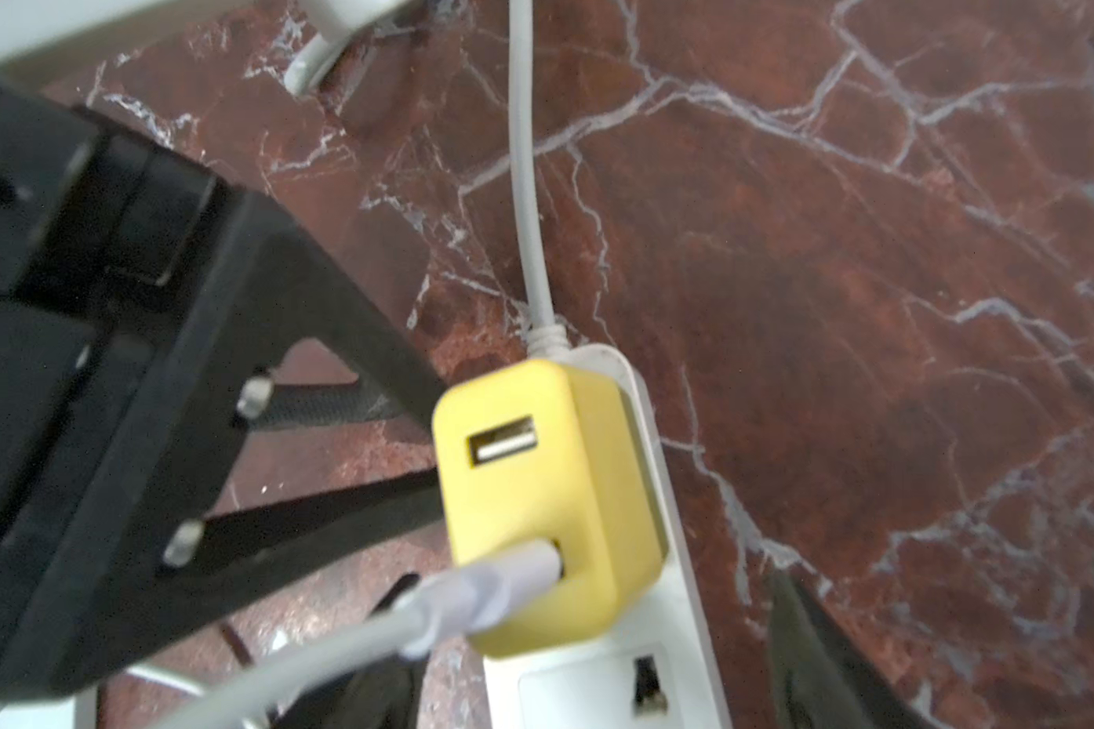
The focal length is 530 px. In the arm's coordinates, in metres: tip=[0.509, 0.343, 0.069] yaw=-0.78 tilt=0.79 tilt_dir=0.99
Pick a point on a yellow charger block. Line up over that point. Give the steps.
Yellow charger block: pixel (534, 430)
Where the gripper would land: (596, 596)
Error right in the image ≈ -0.007 m
Error up in the image ≈ 0.025 m
Image right, in the arm's axes = (cos(yaw), sin(yaw)) = (cos(-0.78), sin(-0.78)) = (0.711, -0.703)
Image up, in the arm's axes = (-sin(yaw), cos(yaw)) = (0.703, 0.711)
Move = error right × image right + error up × image up = -0.007 × (0.711, -0.703) + 0.025 × (0.703, 0.711) = (0.013, 0.023) m
New position = tip + move = (0.509, 0.343) + (0.013, 0.023) = (0.522, 0.366) m
Distance to move = √(0.013² + 0.023²) = 0.026 m
Lined up before the move (within 0.02 m)? 0.026 ≥ 0.02, so no
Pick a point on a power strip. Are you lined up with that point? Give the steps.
Power strip: pixel (623, 694)
Where the gripper would land: (596, 596)
Error right in the image ≈ 0.001 m
Error up in the image ≈ -0.022 m
Image right, in the arm's axes = (cos(yaw), sin(yaw)) = (cos(-0.78), sin(-0.78)) = (0.711, -0.703)
Image up, in the arm's axes = (-sin(yaw), cos(yaw)) = (0.703, 0.711)
Move = error right × image right + error up × image up = 0.001 × (0.711, -0.703) + (-0.022) × (0.703, 0.711) = (-0.015, -0.016) m
New position = tip + move = (0.509, 0.343) + (-0.015, -0.016) = (0.494, 0.327) m
Distance to move = √((-0.015)² + (-0.016)²) = 0.022 m
Lined up (within 0.02 m)? 0.022 ≥ 0.02, so no
